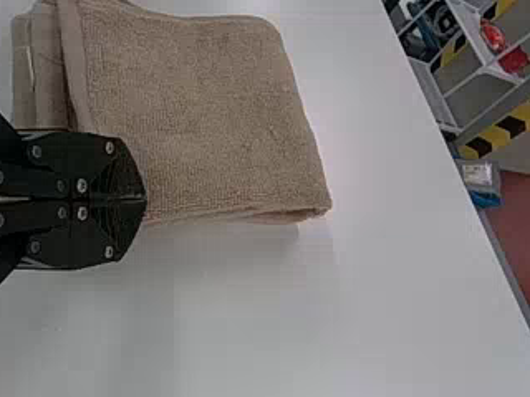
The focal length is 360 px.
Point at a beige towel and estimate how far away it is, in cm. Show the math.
Position in the image: (178, 85)
Edge pixels: (15, 111), (303, 111)
Size in pixels = 303 - 15 = 288 px
True size ≈ 18.9 cm
Distance = focal length · true size / size in pixels = 360 · 18.9 / 288 = 23.6 cm
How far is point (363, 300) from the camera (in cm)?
28.2
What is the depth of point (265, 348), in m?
0.230
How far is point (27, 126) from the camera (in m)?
0.210
